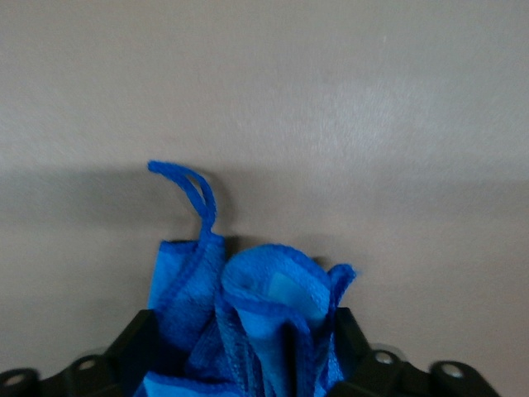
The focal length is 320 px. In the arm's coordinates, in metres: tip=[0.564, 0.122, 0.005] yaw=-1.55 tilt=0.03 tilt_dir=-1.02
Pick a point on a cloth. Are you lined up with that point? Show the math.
Cloth: at (246, 322)
Where the gripper would land: (245, 316)
Gap right in the image ~ 0.002 m
Gap up in the image ~ 0.015 m
Image right, in the arm's axes = (cos(yaw), sin(yaw)) = (cos(-1.55), sin(-1.55)) = (0.021, -1.000)
Image up, in the arm's axes = (-sin(yaw), cos(yaw)) = (1.000, 0.021)
Move = gap right * image right + gap up * image up = 0.002 * (0.021, -1.000) + 0.015 * (1.000, 0.021) = (0.015, -0.002) m
New position = tip + move = (0.564, 0.122) + (0.015, -0.002) = (0.579, 0.120) m
Distance to move = sqrt(0.015**2 + (-0.002)**2) = 0.015 m
Lined up (within 0.02 m)? 0.015 < 0.02, so yes
